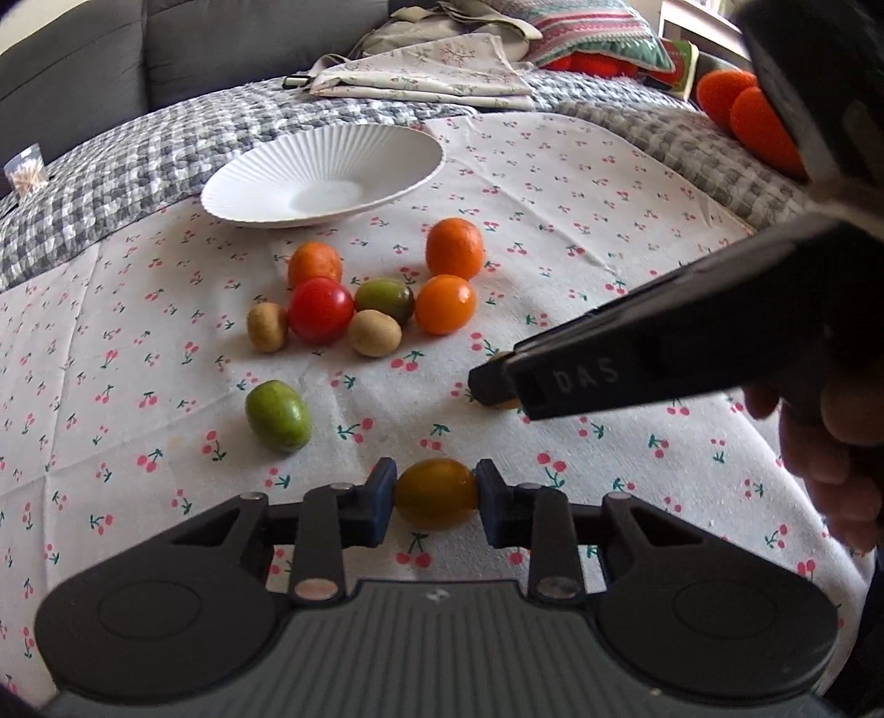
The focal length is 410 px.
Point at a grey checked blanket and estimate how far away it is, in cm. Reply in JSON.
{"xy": [111, 183], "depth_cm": 32.7}
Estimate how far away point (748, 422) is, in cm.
18.7
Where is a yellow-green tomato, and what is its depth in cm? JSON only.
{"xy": [436, 492], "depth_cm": 13.6}
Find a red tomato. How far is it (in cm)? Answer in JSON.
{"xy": [320, 310], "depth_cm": 21.8}
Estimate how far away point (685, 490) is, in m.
0.166
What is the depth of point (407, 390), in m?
0.208
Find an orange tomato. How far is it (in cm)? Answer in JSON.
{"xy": [445, 304], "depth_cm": 22.3}
